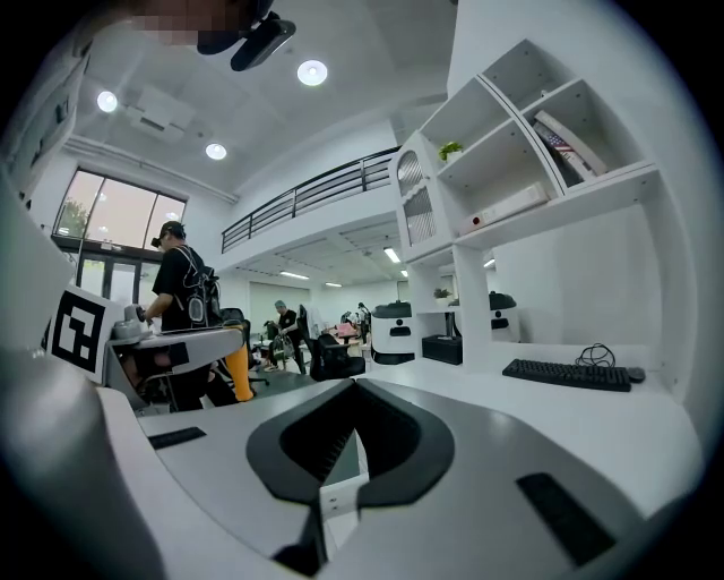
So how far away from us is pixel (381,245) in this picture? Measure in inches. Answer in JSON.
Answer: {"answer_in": 156.1}
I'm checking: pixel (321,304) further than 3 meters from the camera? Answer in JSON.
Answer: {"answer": true}
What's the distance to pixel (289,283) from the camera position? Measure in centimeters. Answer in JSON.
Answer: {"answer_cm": 543.2}
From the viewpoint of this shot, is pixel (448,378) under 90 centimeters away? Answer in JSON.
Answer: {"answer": true}
